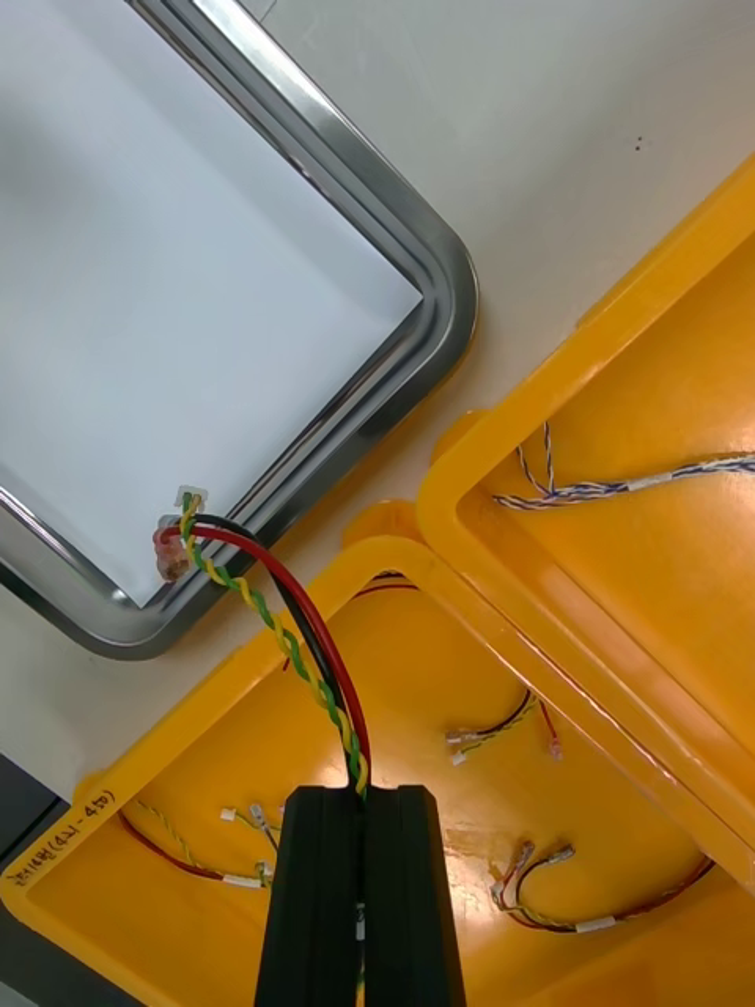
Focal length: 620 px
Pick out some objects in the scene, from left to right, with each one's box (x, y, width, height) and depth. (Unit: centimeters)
- yellow plastic bin: [0, 535, 755, 472]; 32.7 cm
- silver metal tray: [0, 0, 477, 659]; 22.2 cm
- white paper sheet: [0, 0, 420, 604]; 27.6 cm
- yellow plastic bin: [418, 160, 337, 731]; 30.8 cm
- blue white twisted cable: [494, 422, 261, 88]; 27.8 cm

